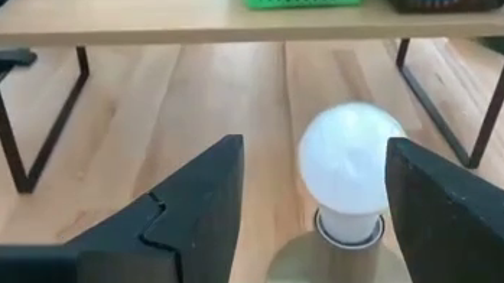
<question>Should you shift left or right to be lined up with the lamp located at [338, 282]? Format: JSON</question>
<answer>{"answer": "right"}</answer>
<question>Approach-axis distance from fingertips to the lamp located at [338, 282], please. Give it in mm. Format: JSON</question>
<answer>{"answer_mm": 116}</answer>
